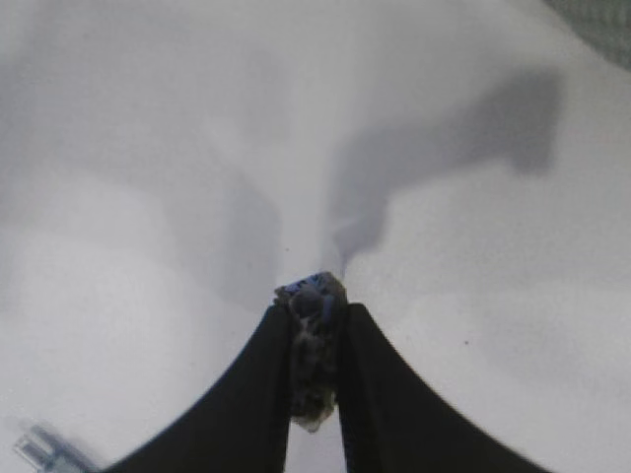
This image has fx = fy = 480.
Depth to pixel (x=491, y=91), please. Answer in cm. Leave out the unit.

12.6

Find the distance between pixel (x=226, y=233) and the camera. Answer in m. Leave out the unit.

0.141

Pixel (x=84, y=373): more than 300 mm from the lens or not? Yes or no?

No.

